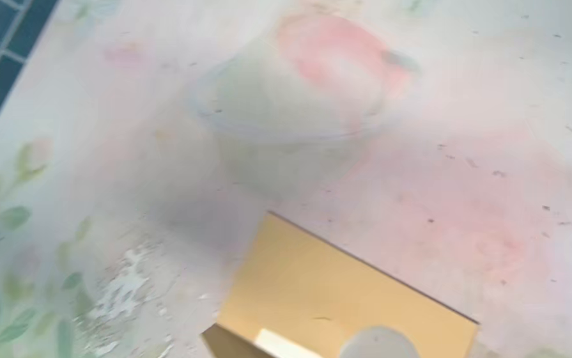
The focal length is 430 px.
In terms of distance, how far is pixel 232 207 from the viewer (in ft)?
1.531

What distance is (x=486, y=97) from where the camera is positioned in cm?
36.2

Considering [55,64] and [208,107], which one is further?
[55,64]

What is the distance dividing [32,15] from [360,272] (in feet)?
2.117

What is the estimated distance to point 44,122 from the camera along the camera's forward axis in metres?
0.640

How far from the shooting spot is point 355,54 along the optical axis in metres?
0.438

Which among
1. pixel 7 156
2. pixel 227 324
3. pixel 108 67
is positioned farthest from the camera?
pixel 7 156

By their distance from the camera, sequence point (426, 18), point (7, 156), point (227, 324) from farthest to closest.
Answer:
1. point (7, 156)
2. point (227, 324)
3. point (426, 18)

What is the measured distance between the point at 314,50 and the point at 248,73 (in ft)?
0.267

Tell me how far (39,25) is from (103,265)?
41.9 cm

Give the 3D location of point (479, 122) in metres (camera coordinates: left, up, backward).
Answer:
(-0.175, 0.047, -0.361)

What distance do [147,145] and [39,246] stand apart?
0.572 ft

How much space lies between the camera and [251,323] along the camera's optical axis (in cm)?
42.5

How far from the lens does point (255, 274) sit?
43.5 centimetres

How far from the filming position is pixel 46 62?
26.44 inches

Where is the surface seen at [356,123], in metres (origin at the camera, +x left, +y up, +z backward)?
(-0.074, 0.051, -0.420)

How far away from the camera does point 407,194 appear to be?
1.246 ft

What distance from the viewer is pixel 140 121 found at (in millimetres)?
558

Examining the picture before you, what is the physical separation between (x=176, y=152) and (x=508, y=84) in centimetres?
36.1

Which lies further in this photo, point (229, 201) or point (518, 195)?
point (229, 201)

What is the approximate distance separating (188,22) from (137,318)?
1.064ft

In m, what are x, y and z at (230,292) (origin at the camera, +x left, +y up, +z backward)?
(0.048, -0.102, -0.444)

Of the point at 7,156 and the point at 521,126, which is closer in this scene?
the point at 521,126
